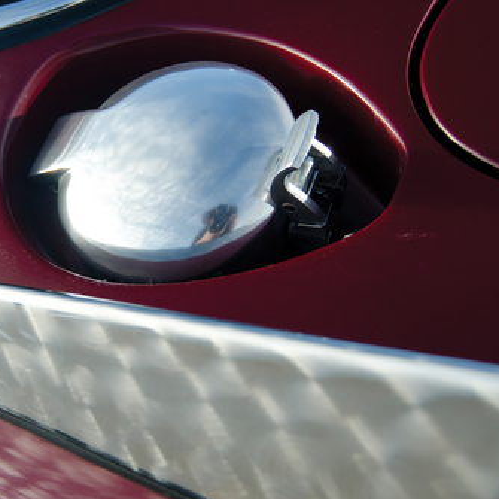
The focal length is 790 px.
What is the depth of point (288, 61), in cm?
32.2
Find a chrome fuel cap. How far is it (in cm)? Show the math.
Location: (172, 170)
Endpoints: (64, 227), (315, 113)
Apparent size = sqrt((315 - 64)^2 + (227 - 113)^2) = 276 px
True size: about 10.0 cm
Depth = focal length * true size / apparent size = 790 * 10.0 / 276 = 28.6 cm
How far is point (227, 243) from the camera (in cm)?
28.1
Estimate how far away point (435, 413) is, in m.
0.232
